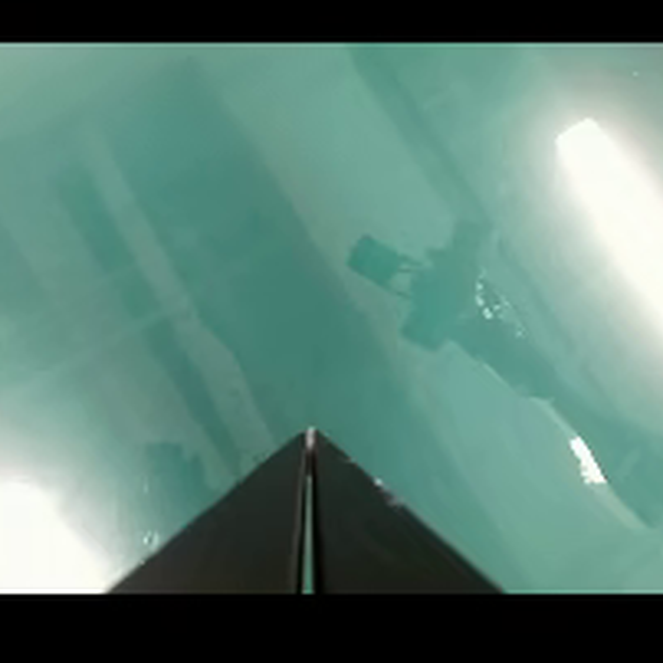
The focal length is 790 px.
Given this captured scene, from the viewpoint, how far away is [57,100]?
488 mm

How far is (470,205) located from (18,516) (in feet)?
1.09

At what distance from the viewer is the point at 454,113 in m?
0.53

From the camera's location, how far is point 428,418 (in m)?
0.48

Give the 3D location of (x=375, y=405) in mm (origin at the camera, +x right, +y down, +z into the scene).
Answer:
(27, 45, 476)

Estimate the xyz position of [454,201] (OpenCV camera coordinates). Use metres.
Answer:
(0.080, -0.084, 0.514)

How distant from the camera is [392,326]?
1.601ft

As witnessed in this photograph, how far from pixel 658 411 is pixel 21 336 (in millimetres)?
395

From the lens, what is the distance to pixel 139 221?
478mm

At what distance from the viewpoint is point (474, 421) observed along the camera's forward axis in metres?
0.48

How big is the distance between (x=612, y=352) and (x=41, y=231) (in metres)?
0.36

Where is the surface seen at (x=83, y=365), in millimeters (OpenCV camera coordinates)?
(-144, 20, 455)

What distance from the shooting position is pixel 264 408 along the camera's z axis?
0.46 metres

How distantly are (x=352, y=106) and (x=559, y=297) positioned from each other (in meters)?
0.18

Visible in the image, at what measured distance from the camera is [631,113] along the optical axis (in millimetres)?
554

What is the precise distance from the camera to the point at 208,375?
1.520 feet

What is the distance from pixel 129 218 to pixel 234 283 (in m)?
0.08

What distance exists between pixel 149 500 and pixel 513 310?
0.828 ft
